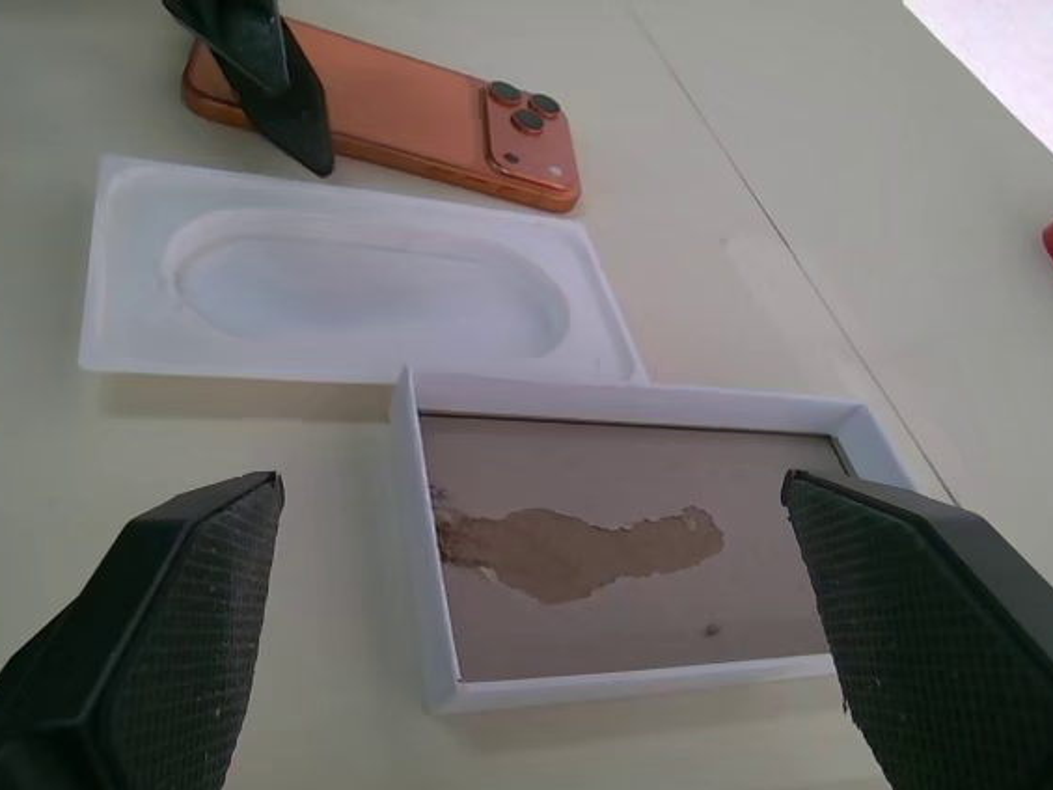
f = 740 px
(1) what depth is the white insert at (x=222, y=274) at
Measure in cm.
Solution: The camera is 24.0 cm from the white insert at (x=222, y=274).
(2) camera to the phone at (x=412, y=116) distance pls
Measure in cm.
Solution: It's about 30.3 cm away.
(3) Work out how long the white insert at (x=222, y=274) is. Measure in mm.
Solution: It's about 185 mm long.
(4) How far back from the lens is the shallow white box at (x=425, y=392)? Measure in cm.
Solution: Estimated at 22.9 cm.
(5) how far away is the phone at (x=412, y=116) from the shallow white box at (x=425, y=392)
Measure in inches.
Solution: Close to 5.6 in.
